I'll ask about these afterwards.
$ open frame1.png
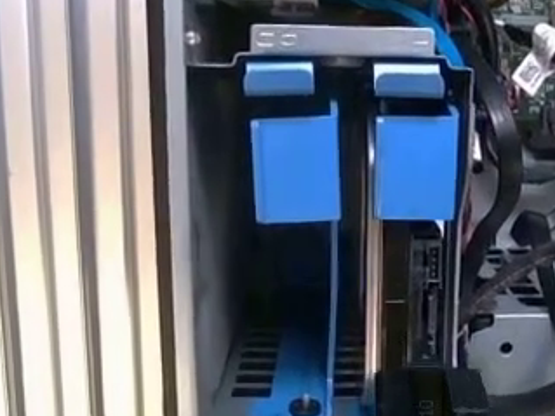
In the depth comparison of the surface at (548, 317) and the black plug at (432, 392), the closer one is the black plug at (432, 392).
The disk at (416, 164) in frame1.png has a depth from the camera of 16.7 cm.
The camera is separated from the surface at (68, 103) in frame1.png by 32.6 cm.
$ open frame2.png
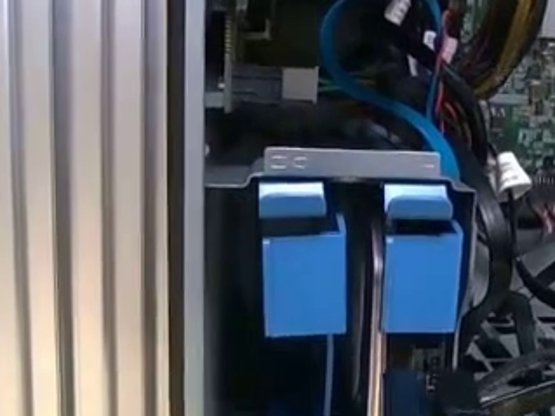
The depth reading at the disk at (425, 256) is 17.3 cm.
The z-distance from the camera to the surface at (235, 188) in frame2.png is 17.1 cm.
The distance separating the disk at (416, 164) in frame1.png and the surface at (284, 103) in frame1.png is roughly 3.6 cm.
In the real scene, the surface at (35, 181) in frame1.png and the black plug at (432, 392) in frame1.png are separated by 23.8 cm, point to point.
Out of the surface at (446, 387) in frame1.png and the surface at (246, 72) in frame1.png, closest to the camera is the surface at (446, 387) in frame1.png.
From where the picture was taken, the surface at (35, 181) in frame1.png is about 33.4 cm away.
